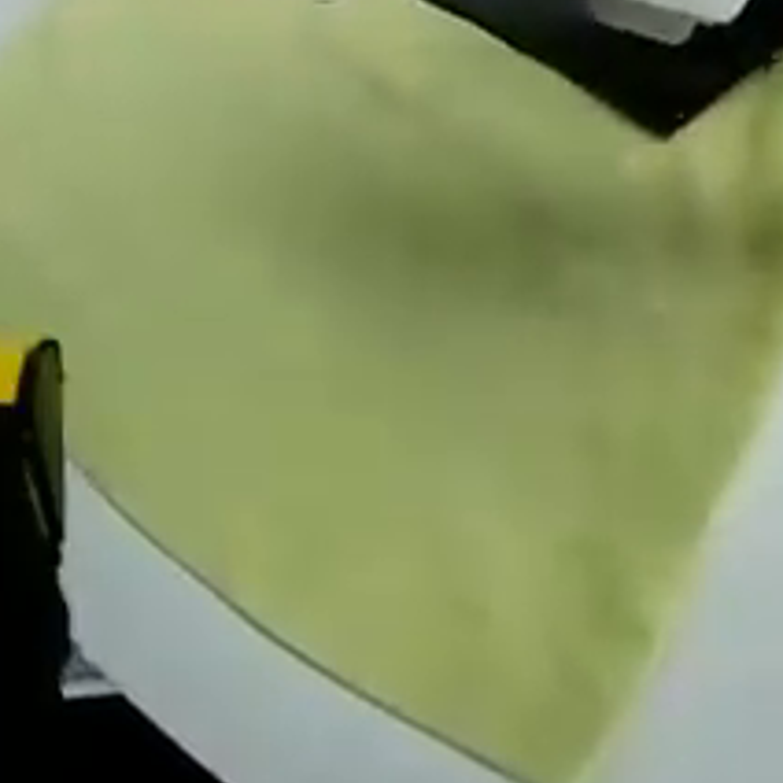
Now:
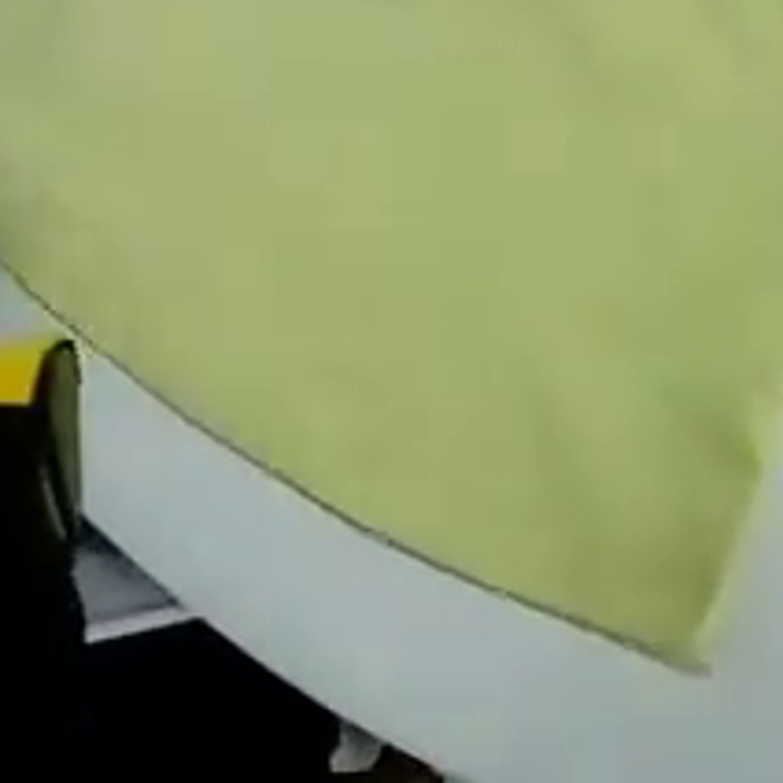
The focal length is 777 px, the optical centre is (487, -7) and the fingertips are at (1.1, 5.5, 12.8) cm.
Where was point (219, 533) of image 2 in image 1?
[144, 619]
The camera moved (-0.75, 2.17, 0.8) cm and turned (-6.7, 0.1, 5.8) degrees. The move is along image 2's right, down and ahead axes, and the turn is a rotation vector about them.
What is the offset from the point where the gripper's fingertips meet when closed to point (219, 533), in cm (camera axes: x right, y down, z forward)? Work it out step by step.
Match in image 1: (144, 619)
Lens distortion: too large to triangulate
Depth ≈ 13.7 cm
Right of the camera ≈ -6.1 cm
Down from the camera ≈ 12.2 cm
From the fingertips = (right, down, depth) − fingertips = (-6.1, 12.2, 13.7) − (1.1, 5.5, 12.8) = (-7.2, 6.7, 0.9) cm
Between the fingers? no
